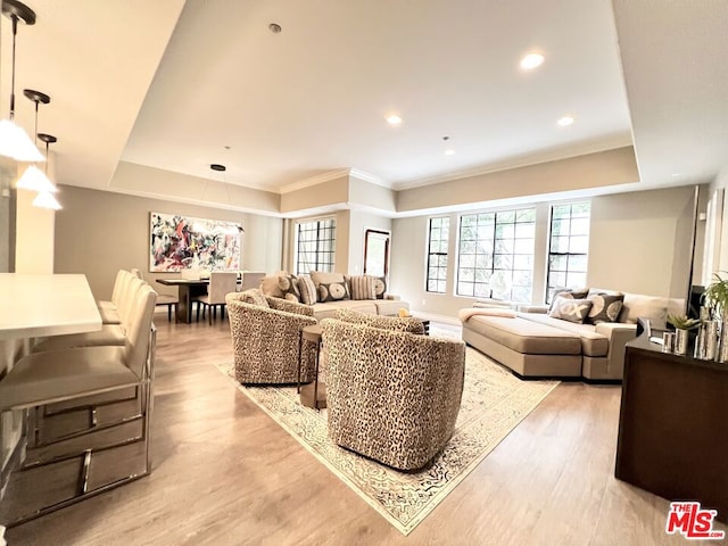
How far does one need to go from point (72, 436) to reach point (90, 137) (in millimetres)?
3036

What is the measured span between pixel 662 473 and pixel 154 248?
26.1ft

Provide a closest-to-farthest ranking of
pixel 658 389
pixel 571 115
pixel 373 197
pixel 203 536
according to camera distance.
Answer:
pixel 203 536 < pixel 658 389 < pixel 571 115 < pixel 373 197

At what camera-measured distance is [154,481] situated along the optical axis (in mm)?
1655

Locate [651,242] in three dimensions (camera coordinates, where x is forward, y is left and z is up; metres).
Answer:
(4.50, -4.13, 0.43)

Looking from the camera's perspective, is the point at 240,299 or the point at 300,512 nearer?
the point at 300,512

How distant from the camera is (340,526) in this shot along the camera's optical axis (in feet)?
4.66

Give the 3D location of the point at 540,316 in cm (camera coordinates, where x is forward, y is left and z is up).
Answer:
(451, -255, -63)

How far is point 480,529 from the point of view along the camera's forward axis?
4.71ft

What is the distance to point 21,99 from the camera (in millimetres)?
2506

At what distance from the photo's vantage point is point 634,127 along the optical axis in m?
2.59

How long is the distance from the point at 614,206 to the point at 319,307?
4773mm

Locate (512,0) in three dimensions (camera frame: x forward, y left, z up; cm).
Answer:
(202, -96, 176)

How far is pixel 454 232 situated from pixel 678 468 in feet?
17.7

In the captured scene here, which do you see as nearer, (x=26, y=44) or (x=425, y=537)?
(x=425, y=537)

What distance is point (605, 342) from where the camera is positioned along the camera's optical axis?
3.34 m

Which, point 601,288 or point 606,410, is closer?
point 606,410

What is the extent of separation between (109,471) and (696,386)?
3183 mm

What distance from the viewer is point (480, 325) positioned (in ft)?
13.9

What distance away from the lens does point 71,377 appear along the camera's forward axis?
5.04ft

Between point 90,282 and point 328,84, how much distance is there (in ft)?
20.2

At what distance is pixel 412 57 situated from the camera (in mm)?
2639

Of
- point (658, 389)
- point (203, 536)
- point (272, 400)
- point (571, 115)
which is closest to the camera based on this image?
point (203, 536)
